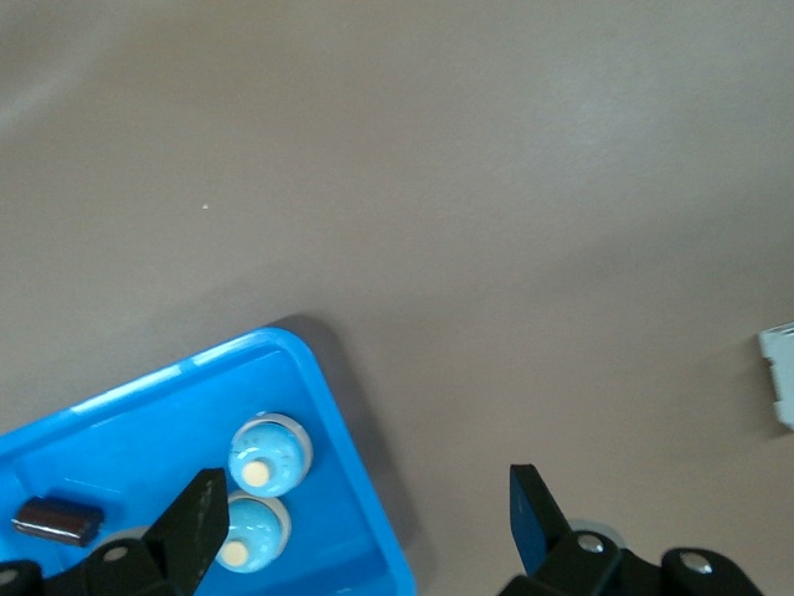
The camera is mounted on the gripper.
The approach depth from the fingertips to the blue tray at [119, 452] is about 24 cm.
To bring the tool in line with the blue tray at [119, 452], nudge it left.
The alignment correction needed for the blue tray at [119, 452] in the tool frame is 23 cm to the left and 10 cm down.
